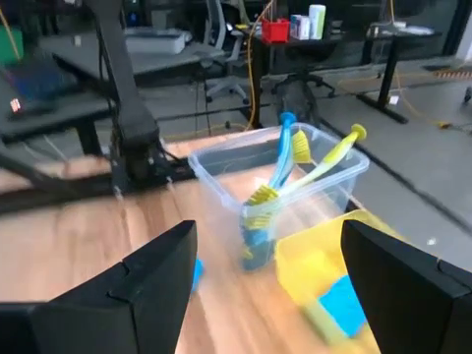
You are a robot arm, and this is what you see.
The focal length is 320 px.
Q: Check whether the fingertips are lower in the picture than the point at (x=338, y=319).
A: No.
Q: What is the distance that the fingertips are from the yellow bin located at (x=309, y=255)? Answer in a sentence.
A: The straight-line distance between the gripper tips and the yellow bin located at (x=309, y=255) is 17.5 inches.
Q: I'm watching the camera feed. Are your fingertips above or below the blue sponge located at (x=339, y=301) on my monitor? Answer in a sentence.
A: The fingertips appear above the blue sponge located at (x=339, y=301) in the picture.
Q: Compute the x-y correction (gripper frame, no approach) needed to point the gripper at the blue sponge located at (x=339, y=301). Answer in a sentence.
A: In the tool frame, pointing the fingers straight at the blue sponge located at (x=339, y=301) calls for a shift of 4.8 inches to the right and 10.4 inches down.
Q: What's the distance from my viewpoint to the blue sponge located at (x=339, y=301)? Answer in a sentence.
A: The blue sponge located at (x=339, y=301) lies at roughly 17.6 inches from the camera.
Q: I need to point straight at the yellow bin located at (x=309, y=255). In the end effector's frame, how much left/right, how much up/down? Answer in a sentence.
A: The alignment correction needed for the yellow bin located at (x=309, y=255) in the tool frame is 3.8 inches to the right and 9.9 inches down.
